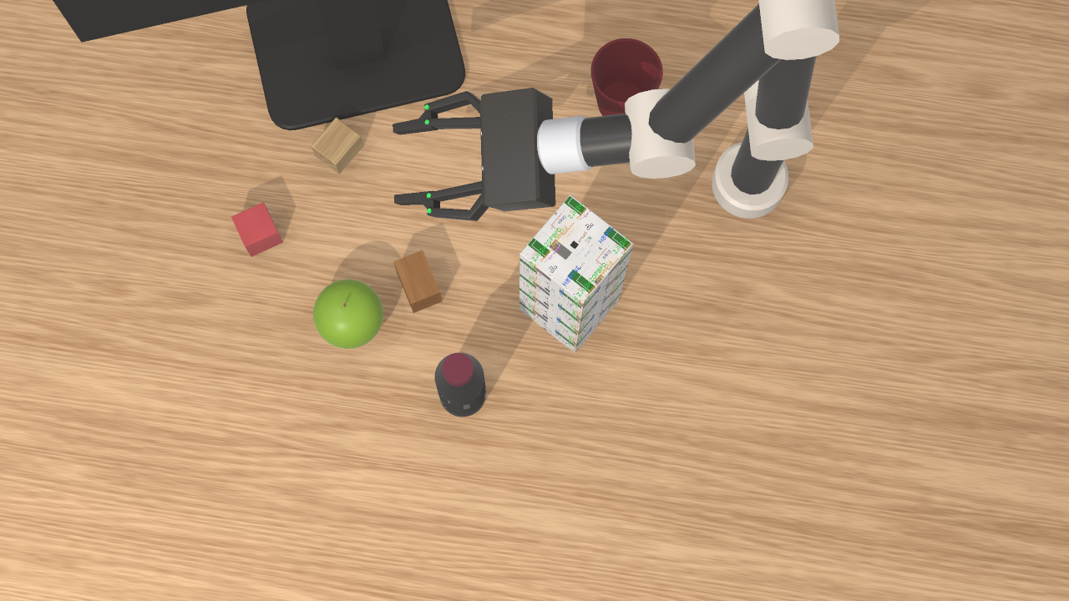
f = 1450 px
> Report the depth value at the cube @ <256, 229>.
151cm.
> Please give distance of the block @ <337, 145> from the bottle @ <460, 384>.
32cm.
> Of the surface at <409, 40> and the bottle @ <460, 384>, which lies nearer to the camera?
The bottle @ <460, 384>.
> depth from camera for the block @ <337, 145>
154cm.
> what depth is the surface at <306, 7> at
161cm.
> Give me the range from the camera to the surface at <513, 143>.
136cm.
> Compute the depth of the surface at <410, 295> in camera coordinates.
149cm.
